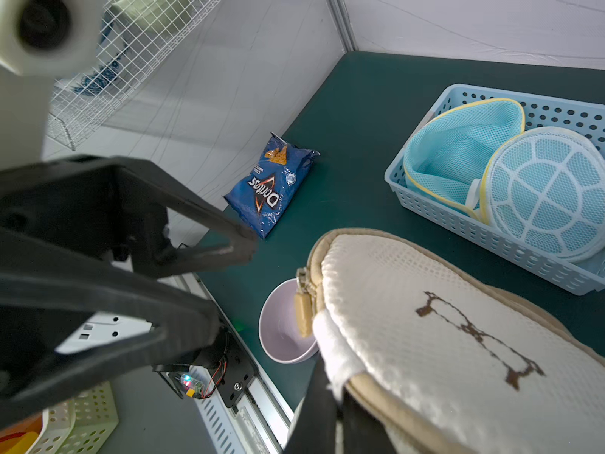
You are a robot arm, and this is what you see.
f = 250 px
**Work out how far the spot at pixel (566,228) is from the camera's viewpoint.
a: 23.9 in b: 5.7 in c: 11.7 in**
c

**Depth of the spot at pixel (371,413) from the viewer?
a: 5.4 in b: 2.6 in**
b

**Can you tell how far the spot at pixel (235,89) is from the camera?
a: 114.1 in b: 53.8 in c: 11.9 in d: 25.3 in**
d

